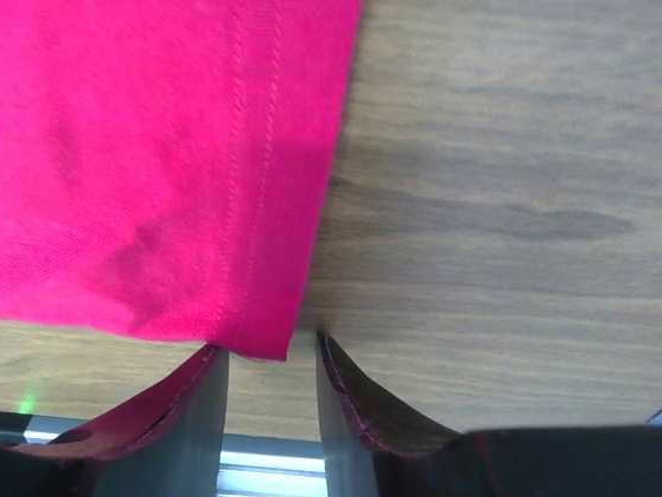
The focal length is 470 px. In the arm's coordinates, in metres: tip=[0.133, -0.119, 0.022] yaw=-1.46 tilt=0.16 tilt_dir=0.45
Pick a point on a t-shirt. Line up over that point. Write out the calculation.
T-shirt: pixel (85, 153)
Where the gripper would land: (271, 346)
Error right in the picture: about -0.040 m
Error up in the picture: about 0.067 m
Picture right, in the arm's axes = (cos(yaw), sin(yaw)) = (cos(-1.46), sin(-1.46)) = (0.111, -0.994)
Picture up, in the arm's axes = (-sin(yaw), cos(yaw)) = (0.994, 0.111)
Move = error right * picture right + error up * picture up = -0.040 * (0.111, -0.994) + 0.067 * (0.994, 0.111) = (0.062, 0.047) m
New position = tip + move = (0.133, -0.119) + (0.062, 0.047) = (0.195, -0.072) m
Length of the move = sqrt(0.062^2 + 0.047^2) = 0.078 m
Lined up before the move (within 0.02 m)? 0.078 >= 0.02, so no
